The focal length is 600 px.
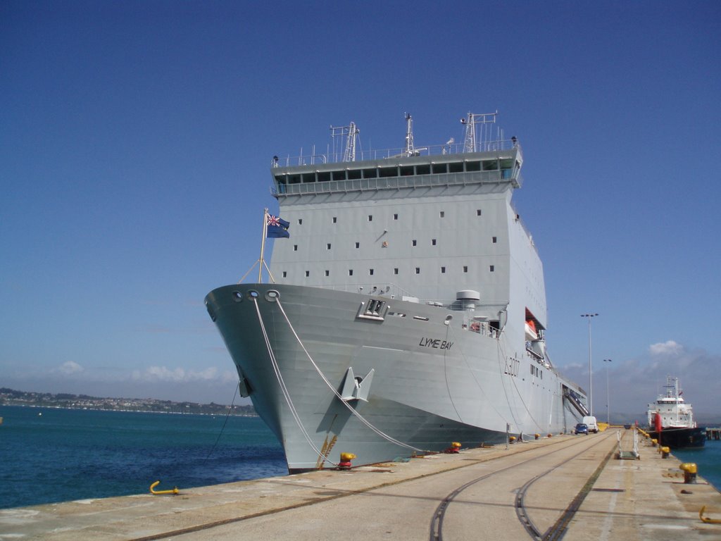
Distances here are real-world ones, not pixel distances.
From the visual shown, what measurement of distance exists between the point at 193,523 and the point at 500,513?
12.7 feet

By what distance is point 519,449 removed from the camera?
793 inches

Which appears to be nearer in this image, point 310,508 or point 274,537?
point 274,537

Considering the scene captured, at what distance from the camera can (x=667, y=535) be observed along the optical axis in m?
6.70

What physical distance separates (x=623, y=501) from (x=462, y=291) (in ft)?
37.3

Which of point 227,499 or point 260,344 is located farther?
point 260,344

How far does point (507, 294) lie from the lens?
20922 millimetres

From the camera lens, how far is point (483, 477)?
38.6 ft

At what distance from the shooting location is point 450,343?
17.6m

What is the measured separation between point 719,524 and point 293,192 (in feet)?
59.2

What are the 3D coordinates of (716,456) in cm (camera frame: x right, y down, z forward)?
(2716, 1416, 4575)

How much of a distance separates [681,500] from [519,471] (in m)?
4.38

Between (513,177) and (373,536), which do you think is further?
(513,177)

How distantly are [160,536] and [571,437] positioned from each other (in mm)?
32690

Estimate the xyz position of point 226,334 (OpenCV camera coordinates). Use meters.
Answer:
(-3.67, 1.76, 16.41)

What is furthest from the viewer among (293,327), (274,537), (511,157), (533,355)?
(533,355)

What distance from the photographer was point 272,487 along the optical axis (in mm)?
9617

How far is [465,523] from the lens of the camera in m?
7.18

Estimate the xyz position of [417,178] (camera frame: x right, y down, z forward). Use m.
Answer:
(2.09, -3.40, 22.16)

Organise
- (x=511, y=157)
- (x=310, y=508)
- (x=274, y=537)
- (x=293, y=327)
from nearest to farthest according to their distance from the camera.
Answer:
(x=274, y=537) < (x=310, y=508) < (x=293, y=327) < (x=511, y=157)

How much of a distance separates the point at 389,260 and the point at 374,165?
3.72 meters

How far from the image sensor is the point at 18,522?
6508 millimetres

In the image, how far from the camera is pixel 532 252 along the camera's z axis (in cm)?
2942
